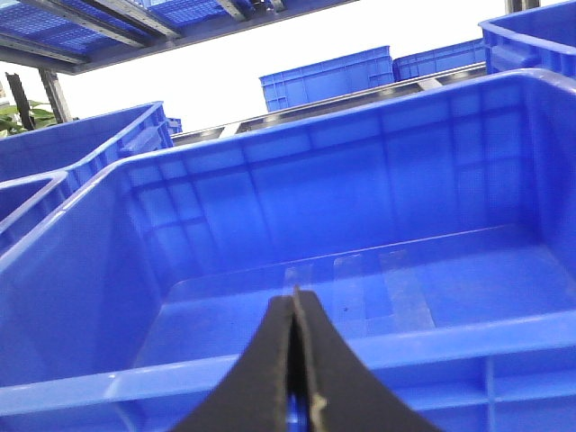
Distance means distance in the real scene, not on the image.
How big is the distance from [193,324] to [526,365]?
13.46 inches

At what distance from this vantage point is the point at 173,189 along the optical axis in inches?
18.30

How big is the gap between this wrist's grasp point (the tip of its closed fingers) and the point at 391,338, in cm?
5.5

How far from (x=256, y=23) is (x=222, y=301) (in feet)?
4.765

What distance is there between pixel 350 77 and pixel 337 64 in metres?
0.054

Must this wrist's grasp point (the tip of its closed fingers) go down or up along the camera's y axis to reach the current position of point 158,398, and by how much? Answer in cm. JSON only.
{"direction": "down", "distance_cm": 4.3}

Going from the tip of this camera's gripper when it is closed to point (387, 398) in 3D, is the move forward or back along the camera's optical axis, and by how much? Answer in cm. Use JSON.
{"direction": "back", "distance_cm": 4.8}

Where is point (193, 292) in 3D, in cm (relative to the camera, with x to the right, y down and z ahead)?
(-10.8, 9.5, 48.7)

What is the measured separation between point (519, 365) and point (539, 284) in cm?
25.1

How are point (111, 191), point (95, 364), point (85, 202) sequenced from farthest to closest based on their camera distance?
1. point (111, 191)
2. point (85, 202)
3. point (95, 364)

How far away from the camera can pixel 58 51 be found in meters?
1.663

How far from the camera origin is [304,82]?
4.231 feet

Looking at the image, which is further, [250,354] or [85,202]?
[85,202]

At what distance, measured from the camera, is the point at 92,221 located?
395mm

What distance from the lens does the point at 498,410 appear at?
0.165 metres

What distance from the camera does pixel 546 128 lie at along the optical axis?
368 millimetres

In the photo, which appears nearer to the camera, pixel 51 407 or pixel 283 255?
pixel 51 407

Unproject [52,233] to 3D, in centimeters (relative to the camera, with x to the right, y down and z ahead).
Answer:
(-18.5, 2.1, 34.4)

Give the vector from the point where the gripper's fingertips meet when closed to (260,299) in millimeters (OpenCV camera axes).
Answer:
(-32, 62, 331)

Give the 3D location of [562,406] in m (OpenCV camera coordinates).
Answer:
(0.104, 0.077, 0.170)

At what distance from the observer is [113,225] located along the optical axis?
0.425 m

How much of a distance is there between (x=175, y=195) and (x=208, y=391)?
0.327 metres

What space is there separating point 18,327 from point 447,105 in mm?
383

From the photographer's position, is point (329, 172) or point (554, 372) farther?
point (329, 172)

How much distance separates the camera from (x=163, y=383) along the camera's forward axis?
0.165m

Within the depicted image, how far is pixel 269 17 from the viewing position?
5.471 ft

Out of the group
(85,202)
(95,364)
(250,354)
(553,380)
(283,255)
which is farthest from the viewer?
(283,255)
